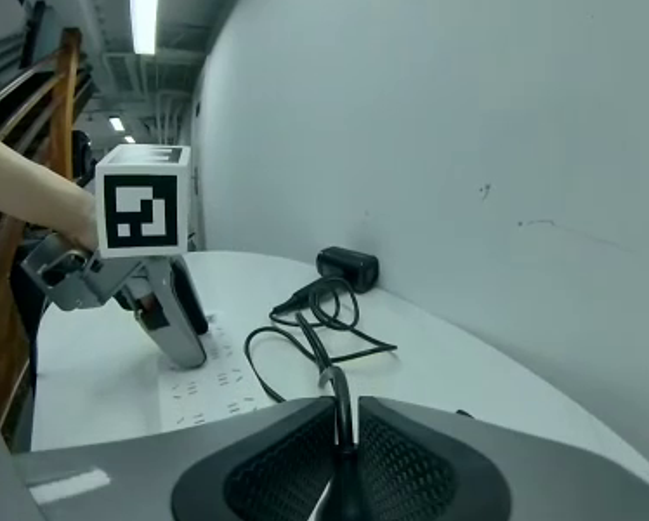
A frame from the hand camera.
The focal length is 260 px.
Input: Estimate the distance between the camera and the point at column 537, row 250. Give it in centimeters.
Output: 26.2 centimeters
Input: How far does the point at column 186, row 75 lie from the point of view of this shot, in centimeters?
Output: 314.1 centimeters
Input: Estimate the distance between the camera and the point at column 458, row 120. Give it in centimeters.
Output: 33.0 centimeters
Input: Say which is nearer to the lens: the point at column 127, row 382 or the point at column 288, row 54.
Output: the point at column 127, row 382
Input: Estimate the camera's range to the point at column 131, row 407. Give it in centimeters.
Output: 20.8 centimeters
Input: i need the depth for the point at column 120, row 393
Give it in centimeters.
Output: 22.1 centimeters
